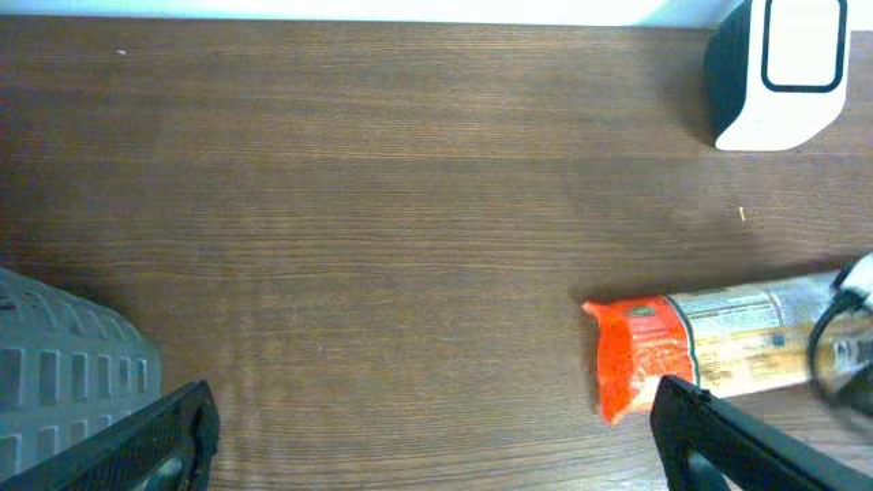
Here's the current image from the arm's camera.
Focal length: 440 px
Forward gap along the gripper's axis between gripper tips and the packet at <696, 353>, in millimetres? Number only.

195

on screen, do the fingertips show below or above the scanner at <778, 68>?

below

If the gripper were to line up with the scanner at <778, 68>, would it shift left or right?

right

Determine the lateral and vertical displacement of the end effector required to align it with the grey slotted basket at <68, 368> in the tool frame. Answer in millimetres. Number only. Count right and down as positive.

[-186, 81]

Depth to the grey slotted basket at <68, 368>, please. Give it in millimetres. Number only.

221

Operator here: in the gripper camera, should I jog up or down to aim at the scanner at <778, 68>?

up

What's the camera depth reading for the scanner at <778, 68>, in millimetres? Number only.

371

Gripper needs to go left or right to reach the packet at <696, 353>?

right

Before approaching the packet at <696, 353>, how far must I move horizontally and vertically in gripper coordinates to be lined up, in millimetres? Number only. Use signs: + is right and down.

[196, 148]

